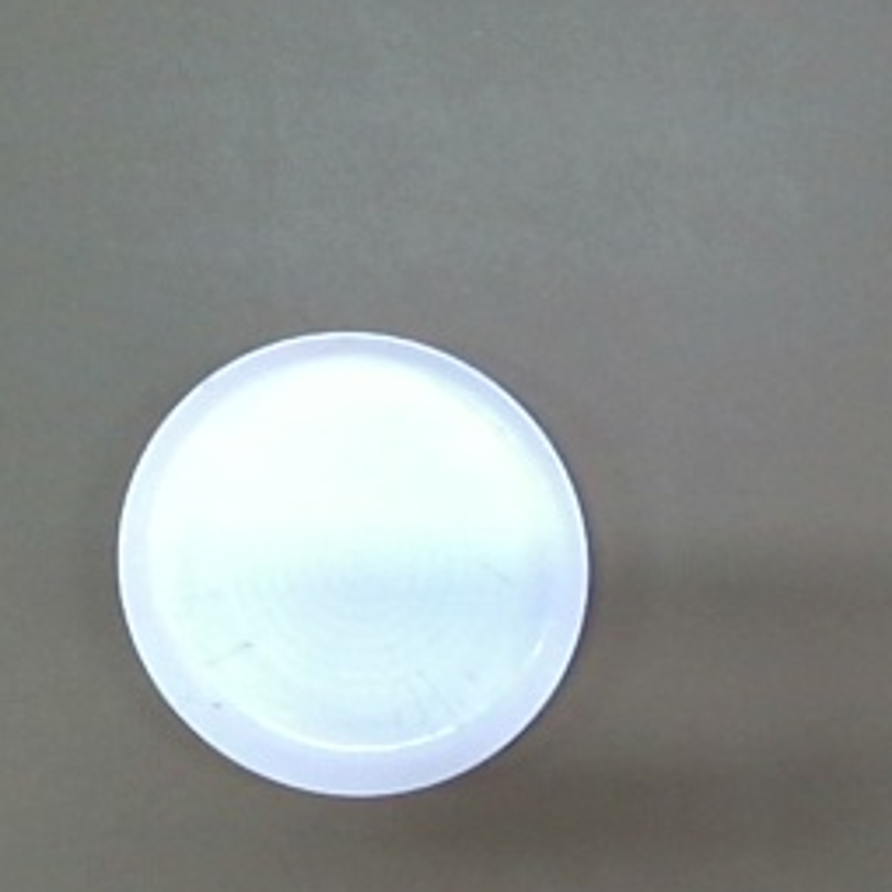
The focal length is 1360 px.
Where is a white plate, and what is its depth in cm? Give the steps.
Pixel: (355, 568)
Opposite edges: (120, 564), (585, 564)
Span in pixels = 585 − 120 = 465 px
True span ≈ 18.5 cm
Distance = focal length × true span ÷ span in pixels = 1360 × 18.5 ÷ 465 = 54.1 cm
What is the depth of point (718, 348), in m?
0.534
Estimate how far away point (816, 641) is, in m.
0.556
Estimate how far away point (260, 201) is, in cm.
52.4
